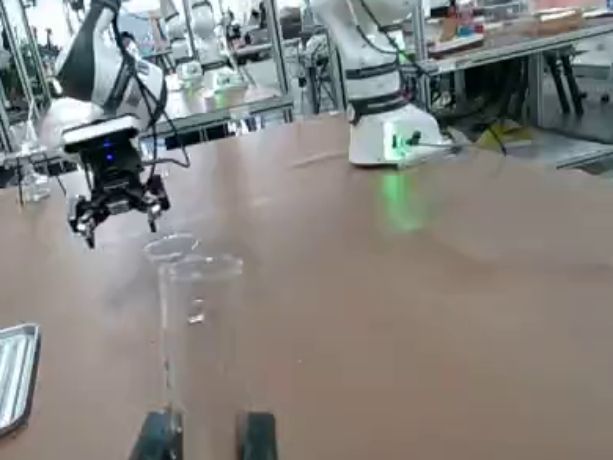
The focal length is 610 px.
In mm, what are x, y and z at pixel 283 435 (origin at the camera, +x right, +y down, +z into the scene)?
(-21, 187, 549)

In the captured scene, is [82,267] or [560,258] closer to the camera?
[560,258]

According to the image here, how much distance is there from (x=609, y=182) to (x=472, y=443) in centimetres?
66.7

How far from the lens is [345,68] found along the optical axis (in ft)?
4.276

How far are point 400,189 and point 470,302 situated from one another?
1.531 ft

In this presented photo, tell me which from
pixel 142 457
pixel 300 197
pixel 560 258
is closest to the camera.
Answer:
pixel 142 457

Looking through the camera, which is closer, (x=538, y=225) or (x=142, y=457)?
(x=142, y=457)

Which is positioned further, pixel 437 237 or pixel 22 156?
pixel 22 156

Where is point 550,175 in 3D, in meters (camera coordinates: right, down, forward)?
(0.422, -0.095, 1.110)

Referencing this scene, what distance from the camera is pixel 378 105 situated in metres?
1.304

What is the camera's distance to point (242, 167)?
151.3 centimetres

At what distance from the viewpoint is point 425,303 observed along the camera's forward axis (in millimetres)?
738

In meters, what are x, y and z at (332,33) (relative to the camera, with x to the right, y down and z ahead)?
(0.051, -0.408, 1.292)

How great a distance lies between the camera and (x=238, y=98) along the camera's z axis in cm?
283.7

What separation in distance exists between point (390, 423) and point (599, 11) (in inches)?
136.94

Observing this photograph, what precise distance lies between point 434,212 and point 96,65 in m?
0.575

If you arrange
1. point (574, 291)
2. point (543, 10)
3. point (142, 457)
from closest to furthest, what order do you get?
point (142, 457) → point (574, 291) → point (543, 10)

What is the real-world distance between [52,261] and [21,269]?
57mm

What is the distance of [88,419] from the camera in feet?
1.991

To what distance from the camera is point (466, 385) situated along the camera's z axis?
1.912ft

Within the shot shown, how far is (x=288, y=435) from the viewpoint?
548mm

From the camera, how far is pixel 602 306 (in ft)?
2.223

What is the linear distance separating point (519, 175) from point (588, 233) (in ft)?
0.952
